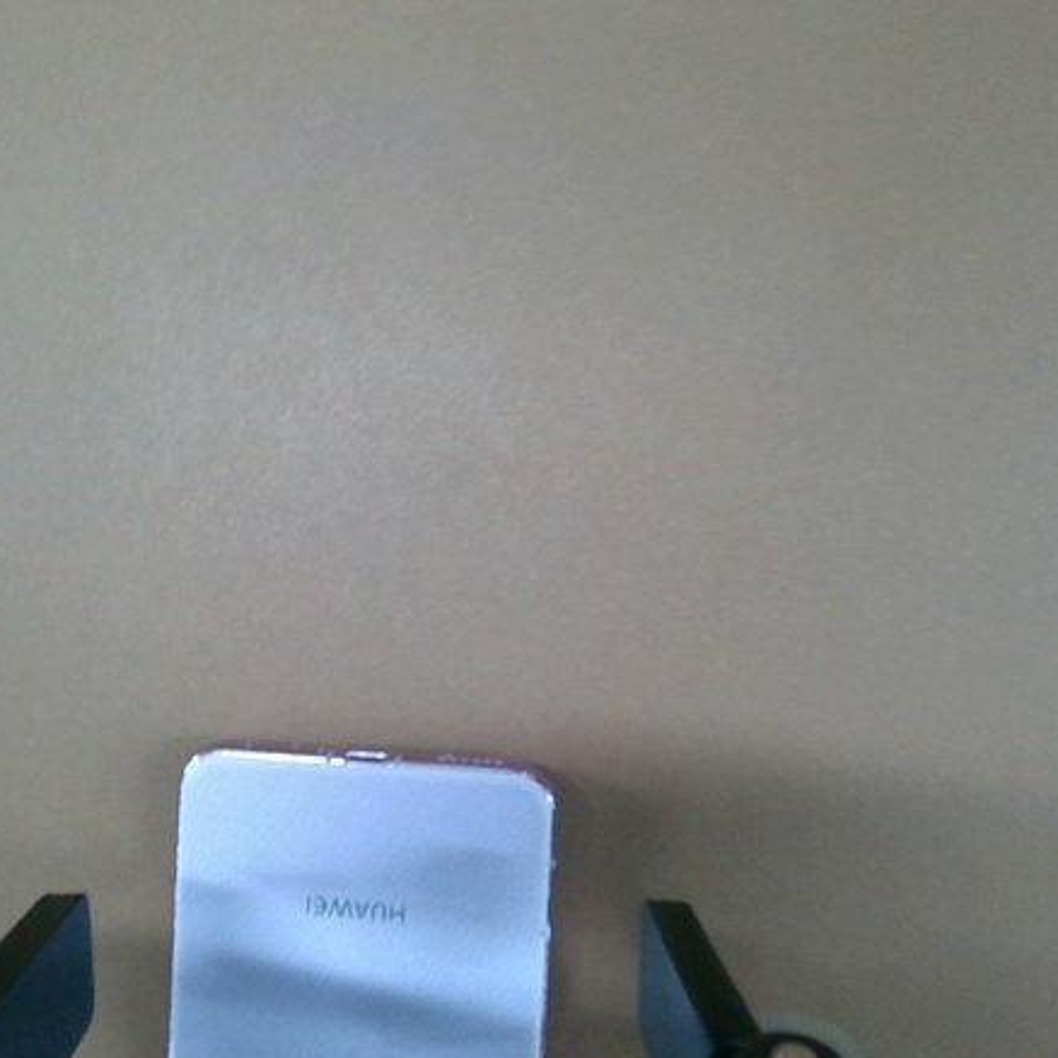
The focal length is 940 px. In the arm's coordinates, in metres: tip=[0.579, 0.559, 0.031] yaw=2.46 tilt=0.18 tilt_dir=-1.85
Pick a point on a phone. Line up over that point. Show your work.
Phone: pixel (363, 887)
Spot straight below the gripper: (386, 894)
Gap right in the picture ≈ -0.005 m
Gap up in the picture ≈ 0.001 m
Picture right, in the arm's axes = (cos(yaw), sin(yaw)) = (cos(2.46), sin(2.46)) = (-0.777, 0.630)
Picture up, in the arm's axes = (-sin(yaw), cos(yaw)) = (-0.630, -0.777)
Move = gap right * picture right + gap up * picture up = -0.005 * (-0.777, 0.630) + 0.001 * (-0.630, -0.777) = (0.003, -0.004) m
Goal = tip + move = (0.579, 0.559) + (0.003, -0.004) = (0.582, 0.555) m
Distance to move = sqrt(0.003^2 + (-0.004)^2) = 0.005 m
Lined up to begin with (within 0.02 m)? 0.005 < 0.02, so yes
